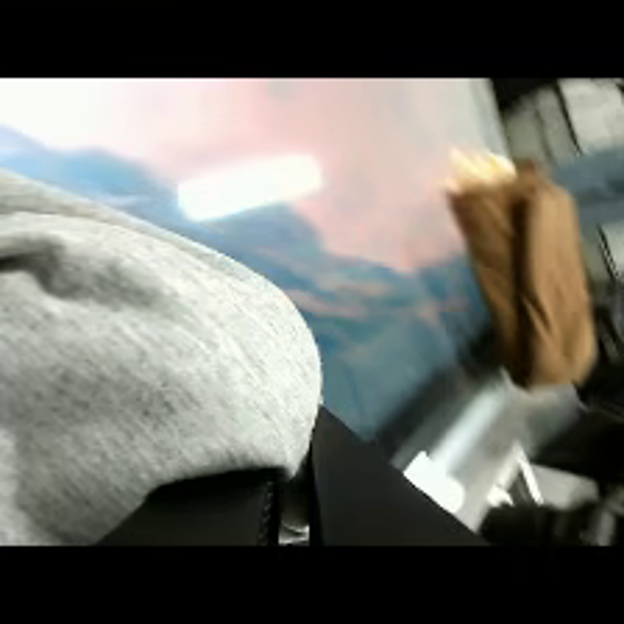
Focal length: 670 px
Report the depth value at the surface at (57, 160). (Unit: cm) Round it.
Roughly 47 centimeters.
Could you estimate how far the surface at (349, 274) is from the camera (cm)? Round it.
The depth is 73 centimeters.
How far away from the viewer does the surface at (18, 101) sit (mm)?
It's 453 millimeters away.
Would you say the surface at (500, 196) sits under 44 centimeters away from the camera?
no
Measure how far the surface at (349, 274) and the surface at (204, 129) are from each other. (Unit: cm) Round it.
Somewhere around 23 centimeters.
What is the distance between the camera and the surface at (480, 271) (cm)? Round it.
Looks like 95 centimeters.
